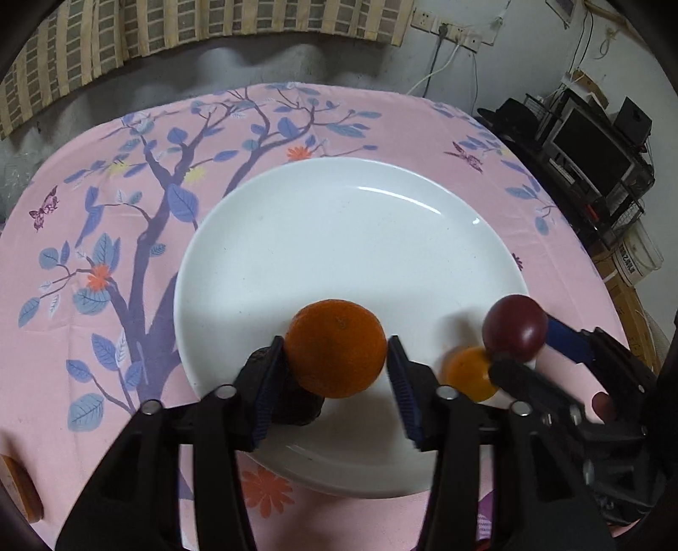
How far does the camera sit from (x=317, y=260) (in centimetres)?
19.1

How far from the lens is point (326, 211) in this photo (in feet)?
0.70

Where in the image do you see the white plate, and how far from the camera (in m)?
(339, 221), 0.211 m

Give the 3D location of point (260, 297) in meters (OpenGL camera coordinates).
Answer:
(-0.049, -0.012, -0.167)

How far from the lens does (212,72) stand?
539 mm

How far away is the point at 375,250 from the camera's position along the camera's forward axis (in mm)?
206

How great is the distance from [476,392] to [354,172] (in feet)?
0.66

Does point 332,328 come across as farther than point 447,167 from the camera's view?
No

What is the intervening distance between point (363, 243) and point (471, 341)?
115mm

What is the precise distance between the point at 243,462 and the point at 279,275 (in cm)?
12.5

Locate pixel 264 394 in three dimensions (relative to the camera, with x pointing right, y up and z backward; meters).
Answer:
(-0.024, -0.039, -0.081)

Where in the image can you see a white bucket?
(638, 254)

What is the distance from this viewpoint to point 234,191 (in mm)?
178

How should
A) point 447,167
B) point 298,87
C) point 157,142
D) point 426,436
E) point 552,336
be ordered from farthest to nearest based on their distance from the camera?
point 298,87 > point 447,167 > point 157,142 > point 552,336 > point 426,436

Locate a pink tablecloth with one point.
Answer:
[85, 339]

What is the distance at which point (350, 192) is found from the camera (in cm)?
22.3

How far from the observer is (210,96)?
30.9 centimetres

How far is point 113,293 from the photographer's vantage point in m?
0.15

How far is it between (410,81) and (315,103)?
72.2 centimetres

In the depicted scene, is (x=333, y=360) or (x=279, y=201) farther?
(x=279, y=201)
